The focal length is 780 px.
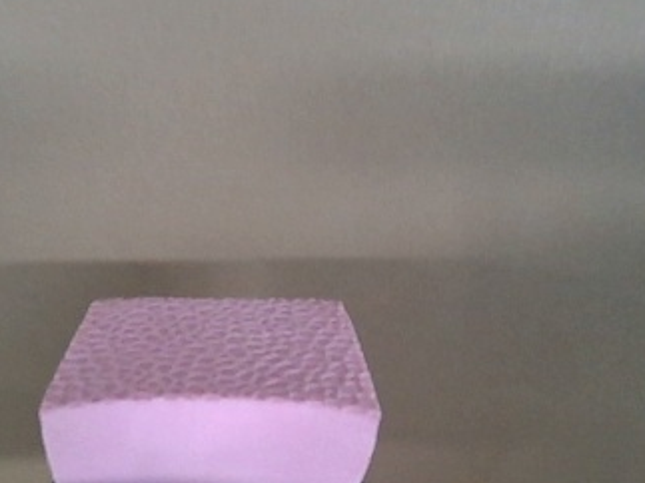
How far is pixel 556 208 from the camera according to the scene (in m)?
0.26

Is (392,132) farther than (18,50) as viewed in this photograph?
Yes

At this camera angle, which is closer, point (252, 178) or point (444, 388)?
point (252, 178)

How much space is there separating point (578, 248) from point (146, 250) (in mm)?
143

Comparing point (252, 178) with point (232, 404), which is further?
point (252, 178)

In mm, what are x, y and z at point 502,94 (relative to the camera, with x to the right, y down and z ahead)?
(55, -46, 246)

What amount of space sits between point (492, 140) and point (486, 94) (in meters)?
0.01

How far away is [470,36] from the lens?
23.8 centimetres

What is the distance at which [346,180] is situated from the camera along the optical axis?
248mm

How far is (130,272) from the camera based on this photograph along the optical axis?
24.8 centimetres

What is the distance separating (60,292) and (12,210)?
3.1 cm

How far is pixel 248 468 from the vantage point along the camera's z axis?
0.14m

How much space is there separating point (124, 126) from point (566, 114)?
0.14 m

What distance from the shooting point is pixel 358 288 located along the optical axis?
26.0 cm

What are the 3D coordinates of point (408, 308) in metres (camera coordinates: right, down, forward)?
(0.029, 0.023, 0.265)

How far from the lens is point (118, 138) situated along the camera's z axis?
23.3cm

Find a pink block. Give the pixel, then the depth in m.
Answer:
[210, 454], 0.138 m

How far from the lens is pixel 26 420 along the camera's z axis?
26.0 centimetres
